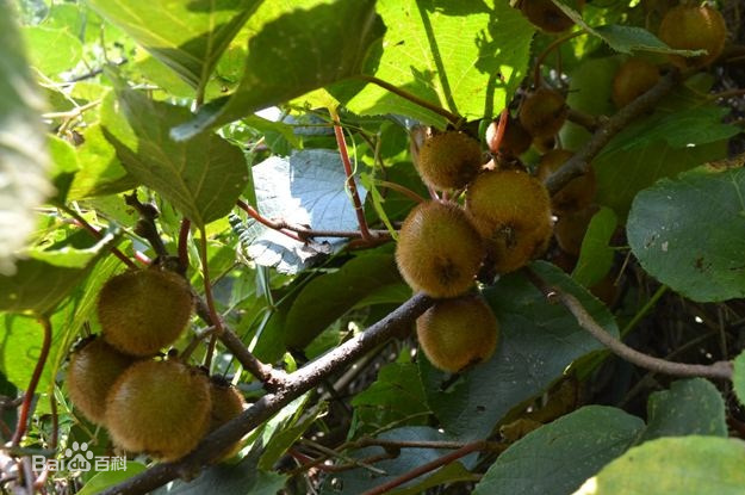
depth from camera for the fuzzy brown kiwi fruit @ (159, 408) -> Roughly 21.8 inches.
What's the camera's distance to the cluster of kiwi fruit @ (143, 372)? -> Its depth is about 22.0 inches.
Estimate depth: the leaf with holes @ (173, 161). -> 21.7 inches.
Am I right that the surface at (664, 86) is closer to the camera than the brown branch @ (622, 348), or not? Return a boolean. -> false
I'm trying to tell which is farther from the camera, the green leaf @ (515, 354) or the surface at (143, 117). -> I'd go with the green leaf @ (515, 354).
